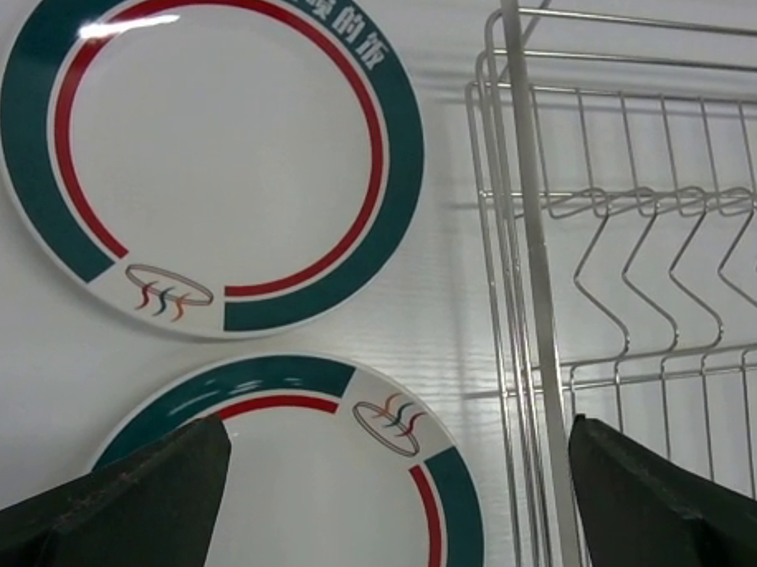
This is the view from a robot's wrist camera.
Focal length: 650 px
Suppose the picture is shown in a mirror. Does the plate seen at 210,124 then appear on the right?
yes
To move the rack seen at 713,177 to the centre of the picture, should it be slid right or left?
left
